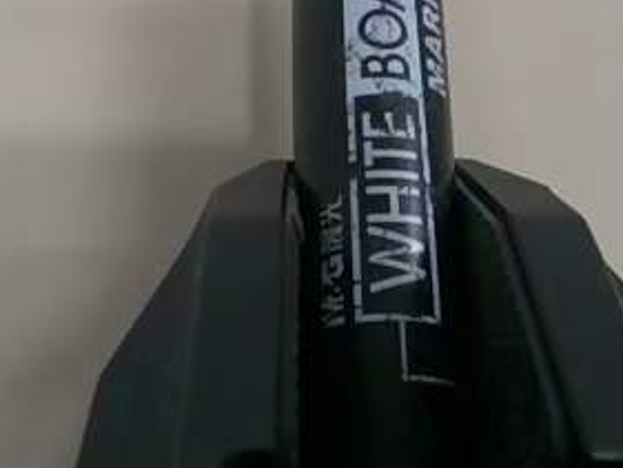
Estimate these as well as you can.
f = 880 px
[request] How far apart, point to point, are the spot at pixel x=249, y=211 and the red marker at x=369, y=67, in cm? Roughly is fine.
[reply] 2 centimetres
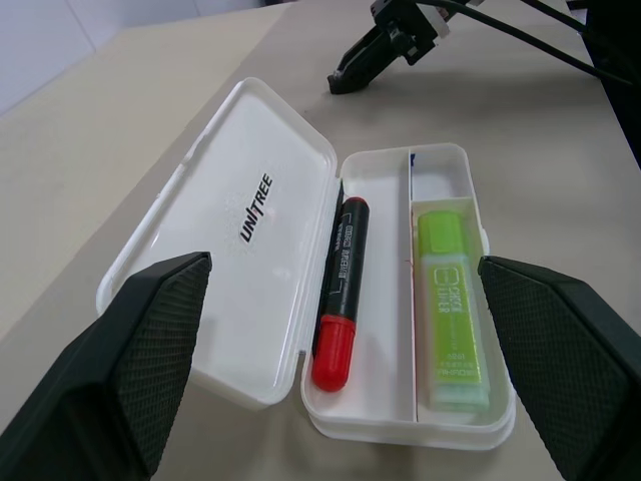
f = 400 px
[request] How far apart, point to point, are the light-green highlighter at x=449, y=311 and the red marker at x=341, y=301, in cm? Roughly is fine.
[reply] 5 centimetres
